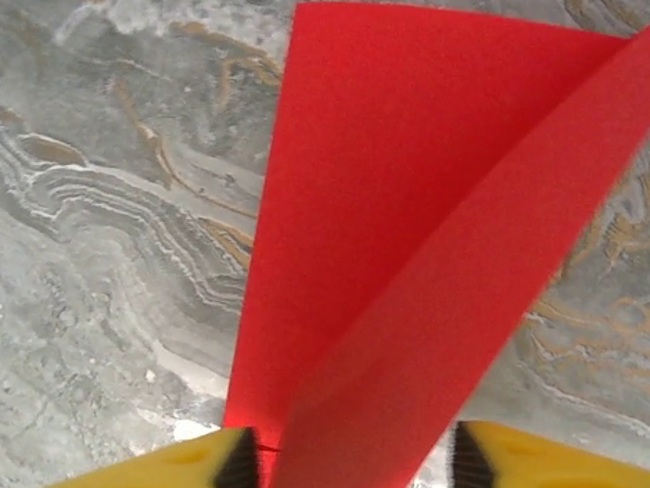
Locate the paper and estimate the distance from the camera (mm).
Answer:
(390,232), 113 mm

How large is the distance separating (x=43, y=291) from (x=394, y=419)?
3.48 inches

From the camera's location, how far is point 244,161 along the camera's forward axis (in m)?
0.121

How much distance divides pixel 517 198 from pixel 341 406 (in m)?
0.051

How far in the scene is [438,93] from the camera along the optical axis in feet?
0.356

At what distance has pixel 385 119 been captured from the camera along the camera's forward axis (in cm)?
11.1

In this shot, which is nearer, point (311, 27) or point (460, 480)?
point (460, 480)

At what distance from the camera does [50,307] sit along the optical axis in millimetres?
132

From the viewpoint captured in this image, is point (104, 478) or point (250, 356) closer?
point (104, 478)

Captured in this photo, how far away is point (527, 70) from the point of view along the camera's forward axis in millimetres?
105

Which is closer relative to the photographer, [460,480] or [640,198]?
[460,480]

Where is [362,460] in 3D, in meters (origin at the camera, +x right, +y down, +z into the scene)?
(0.007, 0.042, 0.103)

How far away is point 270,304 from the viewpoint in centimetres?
12.0

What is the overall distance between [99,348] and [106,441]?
23mm

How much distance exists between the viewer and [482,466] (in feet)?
0.243

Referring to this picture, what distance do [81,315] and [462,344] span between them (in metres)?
0.089

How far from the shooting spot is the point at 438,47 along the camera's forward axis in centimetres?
10.8

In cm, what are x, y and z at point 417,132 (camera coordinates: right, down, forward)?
(1.9, -2.3, 11.0)
